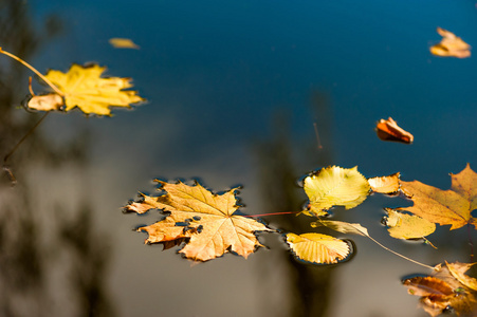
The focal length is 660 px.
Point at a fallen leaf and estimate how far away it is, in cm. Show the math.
Pixel: (200, 222)
Edge pixels: (129, 204), (260, 244)
Size in pixels = sqrt((260 - 129)^2 + (244 - 204)^2) = 137 px
True size: about 12.2 cm
Depth = focal length * true size / size in pixels = 660 * 12.2 / 137 = 58.8 cm
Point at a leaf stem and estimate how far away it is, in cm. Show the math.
Pixel: (399, 254)
Edge pixels: (366, 236), (433, 268)
Size in pixels = sqrt((433 - 366)^2 + (268 - 236)^2) = 74 px
True size: about 6.6 cm
Depth = focal length * true size / size in pixels = 660 * 6.6 / 74 = 58.9 cm
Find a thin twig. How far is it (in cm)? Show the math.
Pixel: (24, 137)
Edge pixels: (3, 164), (48, 112)
Size in pixels = sqrt((48 - 3)^2 + (164 - 112)^2) = 69 px
True size: about 6.8 cm
Depth = focal length * true size / size in pixels = 660 * 6.8 / 69 = 65.0 cm
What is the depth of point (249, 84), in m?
0.815
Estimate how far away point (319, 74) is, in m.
0.849
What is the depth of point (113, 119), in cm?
72.5
